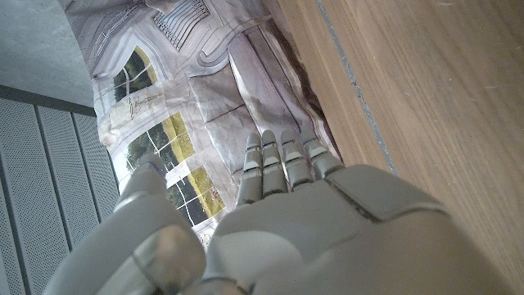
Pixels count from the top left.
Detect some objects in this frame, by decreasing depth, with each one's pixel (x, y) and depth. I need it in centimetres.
1. grey perforated panel: [99, 170], 132.5 cm
2. grey perforated panel: [74, 194], 115.2 cm
3. grey perforated panel: [178, 24], 64.5 cm

